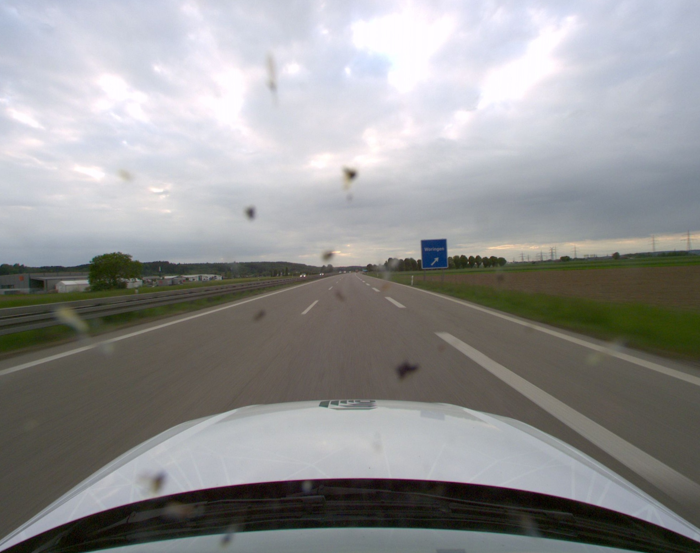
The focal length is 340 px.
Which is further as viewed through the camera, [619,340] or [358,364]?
[619,340]

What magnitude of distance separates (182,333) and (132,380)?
13.7 ft

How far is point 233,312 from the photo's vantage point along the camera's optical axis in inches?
536

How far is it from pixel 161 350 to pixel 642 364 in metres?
8.58

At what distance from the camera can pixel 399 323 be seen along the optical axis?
10011 millimetres

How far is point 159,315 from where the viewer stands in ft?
41.7

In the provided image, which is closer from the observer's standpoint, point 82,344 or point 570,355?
point 570,355

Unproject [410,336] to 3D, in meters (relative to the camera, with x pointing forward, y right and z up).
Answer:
(8.05, 1.39, -1.37)

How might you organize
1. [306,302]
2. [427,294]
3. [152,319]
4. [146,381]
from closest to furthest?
[146,381] → [152,319] → [306,302] → [427,294]

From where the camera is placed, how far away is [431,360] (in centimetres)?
590

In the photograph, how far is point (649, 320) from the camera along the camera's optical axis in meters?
7.35

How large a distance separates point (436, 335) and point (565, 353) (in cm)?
261

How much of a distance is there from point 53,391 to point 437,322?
28.3 feet

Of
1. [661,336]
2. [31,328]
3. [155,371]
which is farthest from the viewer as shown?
[31,328]

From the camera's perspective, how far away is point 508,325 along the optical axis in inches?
372

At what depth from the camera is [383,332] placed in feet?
28.5

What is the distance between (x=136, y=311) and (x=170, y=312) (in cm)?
156

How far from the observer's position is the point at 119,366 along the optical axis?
5807 millimetres

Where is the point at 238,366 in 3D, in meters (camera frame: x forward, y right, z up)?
(5.69, -1.86, -1.47)

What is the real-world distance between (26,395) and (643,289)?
40.7 metres

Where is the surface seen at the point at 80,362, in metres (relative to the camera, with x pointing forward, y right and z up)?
(6.16, -4.90, -1.53)

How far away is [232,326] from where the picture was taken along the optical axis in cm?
1008

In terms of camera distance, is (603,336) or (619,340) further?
(603,336)
